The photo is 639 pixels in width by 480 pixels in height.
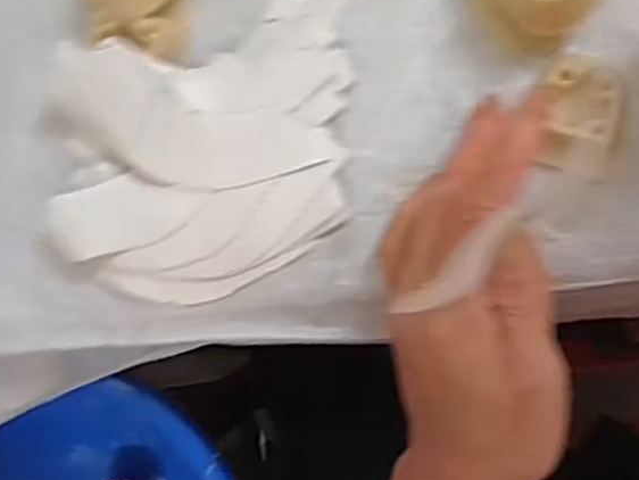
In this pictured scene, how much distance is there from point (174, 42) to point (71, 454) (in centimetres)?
40.8

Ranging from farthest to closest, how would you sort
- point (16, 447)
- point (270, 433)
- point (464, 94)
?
point (270, 433)
point (16, 447)
point (464, 94)

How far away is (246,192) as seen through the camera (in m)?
0.32

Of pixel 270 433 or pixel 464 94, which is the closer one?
pixel 464 94

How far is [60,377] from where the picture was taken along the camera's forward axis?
37.8cm

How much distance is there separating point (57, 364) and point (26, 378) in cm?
1.5

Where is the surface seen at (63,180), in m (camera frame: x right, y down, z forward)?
(-0.108, -0.025, 0.342)

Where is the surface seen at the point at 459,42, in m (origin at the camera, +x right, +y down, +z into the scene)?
(0.058, -0.080, 0.313)

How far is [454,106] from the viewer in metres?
0.31

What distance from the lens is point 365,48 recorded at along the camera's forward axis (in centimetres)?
32.2

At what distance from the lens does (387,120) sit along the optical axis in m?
0.31

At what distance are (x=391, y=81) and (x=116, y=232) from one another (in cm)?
13.1

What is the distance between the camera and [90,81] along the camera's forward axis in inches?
12.84

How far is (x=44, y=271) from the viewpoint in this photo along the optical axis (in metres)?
0.34

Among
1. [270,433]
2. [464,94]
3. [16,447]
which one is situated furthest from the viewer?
[270,433]

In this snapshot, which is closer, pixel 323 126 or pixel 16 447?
pixel 323 126

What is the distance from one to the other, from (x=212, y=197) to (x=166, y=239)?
2.6 centimetres

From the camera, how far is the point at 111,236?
1.087 ft

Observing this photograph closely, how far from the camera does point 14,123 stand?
35.9 cm

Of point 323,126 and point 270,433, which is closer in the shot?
point 323,126

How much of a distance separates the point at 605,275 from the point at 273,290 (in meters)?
0.14

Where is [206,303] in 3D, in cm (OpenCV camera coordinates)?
(-4.7, 2.7, 33.3)

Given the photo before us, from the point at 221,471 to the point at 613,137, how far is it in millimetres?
269
